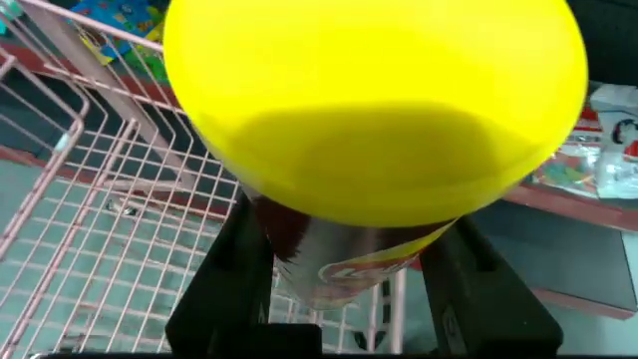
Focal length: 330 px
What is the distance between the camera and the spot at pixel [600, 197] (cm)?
57.8 cm.

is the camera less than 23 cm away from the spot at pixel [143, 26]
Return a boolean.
False

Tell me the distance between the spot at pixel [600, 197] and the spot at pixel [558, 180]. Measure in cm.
8.4 cm.

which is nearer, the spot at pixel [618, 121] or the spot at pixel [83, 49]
The spot at pixel [83, 49].

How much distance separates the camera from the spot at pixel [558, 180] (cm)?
57.3 cm.

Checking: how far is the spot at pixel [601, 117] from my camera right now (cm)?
60.5 cm.

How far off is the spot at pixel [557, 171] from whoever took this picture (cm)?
57.6 cm.

